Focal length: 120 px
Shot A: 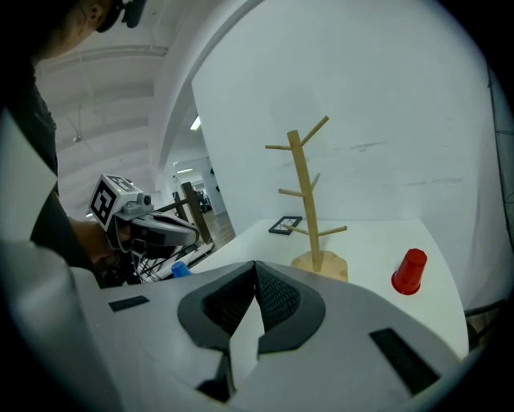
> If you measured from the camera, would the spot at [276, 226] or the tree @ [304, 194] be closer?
Going with the tree @ [304, 194].
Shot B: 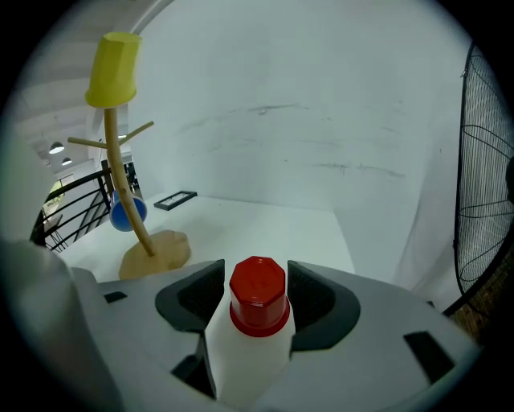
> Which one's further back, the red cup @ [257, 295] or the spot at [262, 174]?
The spot at [262, 174] lies farther out.
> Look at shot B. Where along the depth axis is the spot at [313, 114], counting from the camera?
That's 25.1 cm.
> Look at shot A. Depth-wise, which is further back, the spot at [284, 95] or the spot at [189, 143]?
The spot at [189, 143] is the farther one.
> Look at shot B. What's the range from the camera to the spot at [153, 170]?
Looks like 56.8 cm.
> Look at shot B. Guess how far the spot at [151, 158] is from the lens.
I'd estimate 53.7 cm.
